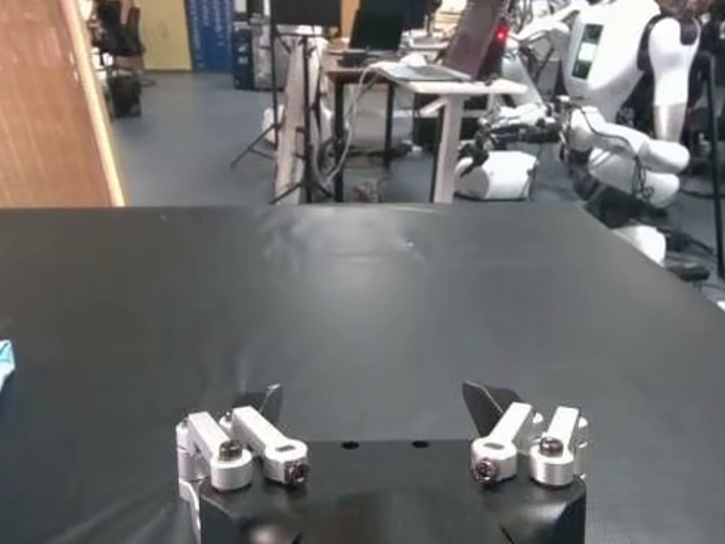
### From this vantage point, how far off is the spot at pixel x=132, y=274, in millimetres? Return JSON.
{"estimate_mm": 445}

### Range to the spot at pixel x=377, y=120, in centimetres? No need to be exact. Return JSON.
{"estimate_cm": 374}

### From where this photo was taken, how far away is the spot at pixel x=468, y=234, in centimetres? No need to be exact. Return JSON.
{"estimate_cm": 54}

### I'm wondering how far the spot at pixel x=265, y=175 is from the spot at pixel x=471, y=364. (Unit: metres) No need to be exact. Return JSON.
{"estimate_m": 3.03}

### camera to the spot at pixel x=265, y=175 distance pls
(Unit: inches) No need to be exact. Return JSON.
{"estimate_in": 126}

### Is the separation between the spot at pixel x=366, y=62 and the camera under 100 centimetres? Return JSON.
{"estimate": false}

